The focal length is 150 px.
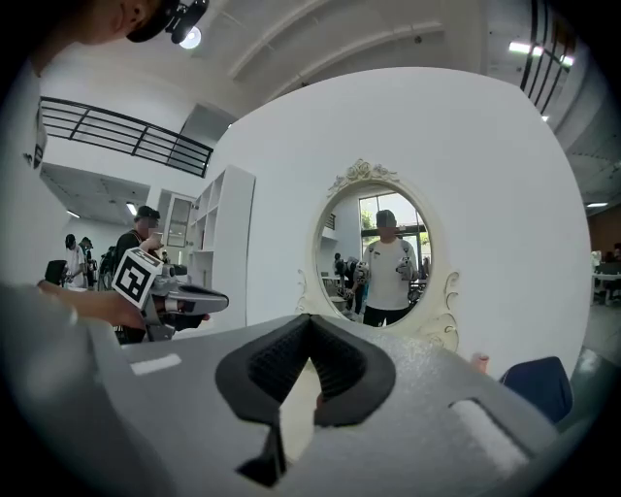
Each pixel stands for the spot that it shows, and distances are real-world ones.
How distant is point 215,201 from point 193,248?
2.080 ft

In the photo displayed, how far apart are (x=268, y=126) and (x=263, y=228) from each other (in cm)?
103.8

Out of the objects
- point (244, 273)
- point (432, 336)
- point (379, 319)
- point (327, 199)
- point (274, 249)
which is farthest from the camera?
point (244, 273)

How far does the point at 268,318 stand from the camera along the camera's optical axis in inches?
31.47

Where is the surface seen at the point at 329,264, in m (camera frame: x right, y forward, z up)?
(0.082, 0.639, -0.083)

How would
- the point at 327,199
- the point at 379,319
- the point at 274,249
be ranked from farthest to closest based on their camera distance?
the point at 274,249 > the point at 327,199 > the point at 379,319

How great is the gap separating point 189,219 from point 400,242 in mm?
1971

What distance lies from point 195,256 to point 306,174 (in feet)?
4.251

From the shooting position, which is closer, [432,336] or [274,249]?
[432,336]

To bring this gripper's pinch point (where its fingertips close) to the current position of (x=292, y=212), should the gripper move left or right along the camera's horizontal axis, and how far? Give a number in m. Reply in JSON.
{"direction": "left", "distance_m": 0.090}

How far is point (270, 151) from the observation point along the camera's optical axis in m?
1.005

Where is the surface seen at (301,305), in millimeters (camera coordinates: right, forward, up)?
(-44, 647, -275)

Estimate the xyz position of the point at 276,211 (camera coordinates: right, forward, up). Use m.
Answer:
(-0.208, 0.853, 0.208)

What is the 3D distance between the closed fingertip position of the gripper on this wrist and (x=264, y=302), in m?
0.832

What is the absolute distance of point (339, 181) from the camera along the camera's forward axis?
0.577m

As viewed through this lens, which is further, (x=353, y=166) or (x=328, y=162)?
(x=328, y=162)

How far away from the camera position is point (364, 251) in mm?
559

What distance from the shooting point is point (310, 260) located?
0.638 m

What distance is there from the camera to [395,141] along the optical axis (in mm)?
463

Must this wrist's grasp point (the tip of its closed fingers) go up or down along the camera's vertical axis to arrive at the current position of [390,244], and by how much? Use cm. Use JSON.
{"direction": "up", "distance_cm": 5.9}

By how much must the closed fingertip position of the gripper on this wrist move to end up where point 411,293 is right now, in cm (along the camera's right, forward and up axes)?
(35.2, 32.3, -11.1)

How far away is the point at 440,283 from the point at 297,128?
1.146m

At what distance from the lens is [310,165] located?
2.351ft

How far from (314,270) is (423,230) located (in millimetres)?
450

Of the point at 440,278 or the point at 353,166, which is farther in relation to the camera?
the point at 353,166

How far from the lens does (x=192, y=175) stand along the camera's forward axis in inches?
93.44

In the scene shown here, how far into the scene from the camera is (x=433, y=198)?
38.0 cm
